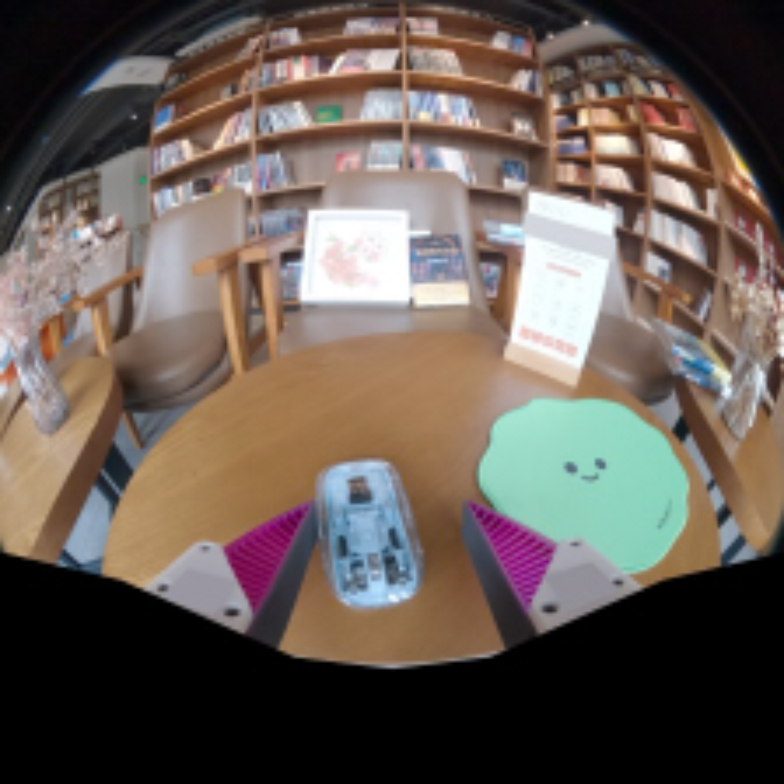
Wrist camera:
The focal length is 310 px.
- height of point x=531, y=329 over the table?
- approx. 47 millimeters
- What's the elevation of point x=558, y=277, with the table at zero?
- approx. 123 millimeters
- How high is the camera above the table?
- approx. 193 millimeters
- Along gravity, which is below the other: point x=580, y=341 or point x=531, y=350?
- point x=531, y=350
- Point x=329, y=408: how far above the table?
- approx. 0 millimeters
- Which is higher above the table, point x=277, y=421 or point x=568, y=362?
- point x=568, y=362
